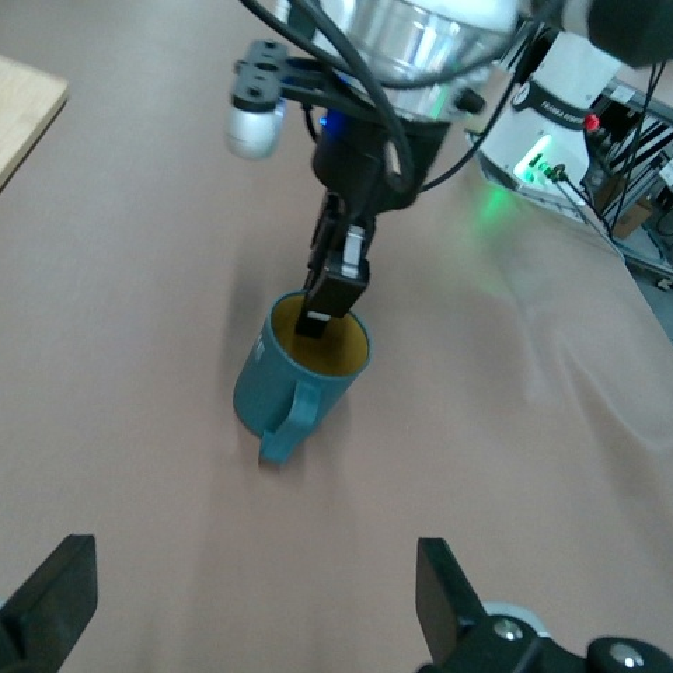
<question>Tell me which way, left or right, the TCP should go for the cup.</question>
<answer>Right.</answer>
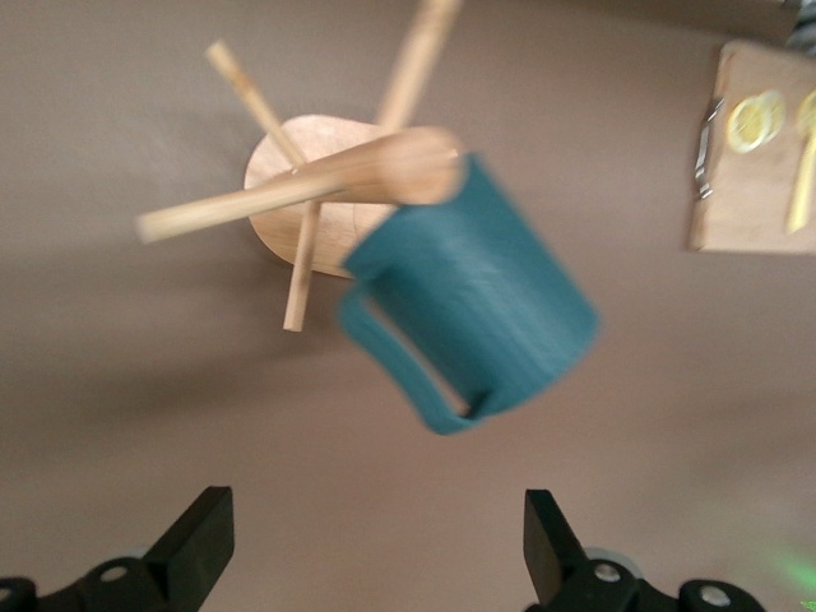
<question>Tell me which way, left or right, the TCP should go for the cup.</question>
<answer>Right.</answer>
